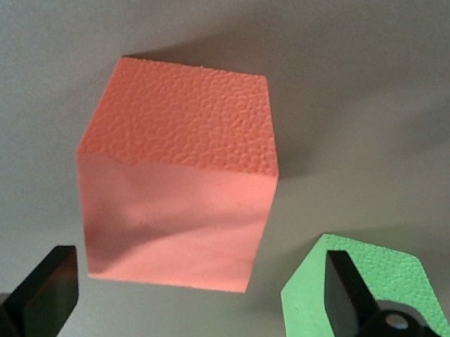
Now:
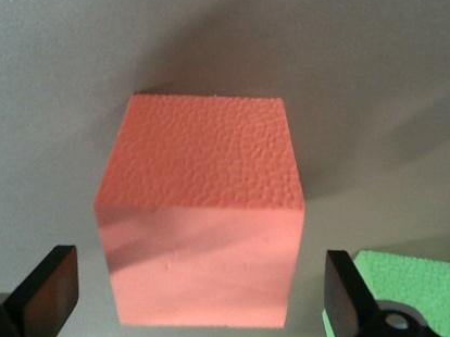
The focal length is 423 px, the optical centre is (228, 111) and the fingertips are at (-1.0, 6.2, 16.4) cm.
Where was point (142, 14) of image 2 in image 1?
out of view
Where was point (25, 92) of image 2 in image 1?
[13, 43]
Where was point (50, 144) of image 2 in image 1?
[33, 97]
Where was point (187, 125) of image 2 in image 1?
[172, 90]
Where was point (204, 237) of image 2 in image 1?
[179, 195]
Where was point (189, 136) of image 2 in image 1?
[173, 100]
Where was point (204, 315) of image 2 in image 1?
[171, 274]
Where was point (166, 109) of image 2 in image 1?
[153, 73]
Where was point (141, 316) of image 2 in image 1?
[109, 270]
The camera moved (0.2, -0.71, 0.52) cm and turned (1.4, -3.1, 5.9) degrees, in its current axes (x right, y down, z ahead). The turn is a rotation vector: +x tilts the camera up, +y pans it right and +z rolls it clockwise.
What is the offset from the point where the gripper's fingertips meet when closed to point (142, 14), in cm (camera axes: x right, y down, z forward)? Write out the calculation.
In image 1: out of view, so can't triangulate
Estimated depth ≈ 14.8 cm
Right of the camera = (x − centre x) × depth ÷ focal length = (142 − 228) × 14.8 ÷ 423 = -3.0 cm
Down from the camera = (y − centre y) × depth ÷ focal length = (14 − 111) × 14.8 ÷ 423 = -3.4 cm
Offset = (right, down, depth) − fingertips = (-3.0, -3.4, 14.8) − (-1.0, 6.2, 16.4) = (-2.0, -9.6, -1.6) cm
If I closed now, would that point be between the fingertips? no
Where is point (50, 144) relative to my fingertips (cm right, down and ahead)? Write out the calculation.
In image 1: (33, 97)
Lens distortion: small
With the camera's turn undone = (33, 97) rotated by (-1.4, 3.1, -5.9) degrees = (60, 126)
Shift in y = 126 − 144 = -18 px
Pixels from centre = 126 − 111 = 15 px
Depth = (focal length × move down − pixels from centre × move ahead) ÷ shift = (423 × (-0.71) − 15 × 0.52) ÷ (-18) = (-300.33 − 7.8) ÷ (-18) = -308.13 ÷ (-18) = 17.1 cm
Right of the camera = (x − centre x) × depth ÷ focal length = (50 − 228) × 17.1 ÷ 423 = -7.2 cm
Down from the camera = (y − centre y) × depth ÷ focal length = (144 − 111) × 17.1 ÷ 423 = 1.3 cm
Offset = (right, down, depth) − fingertips = (-7.2, 1.3, 17.1) − (-1.0, 6.2, 16.4) = (-6.2, -4.9, 0.7) cm
If I closed now, would that point be between the fingertips? no
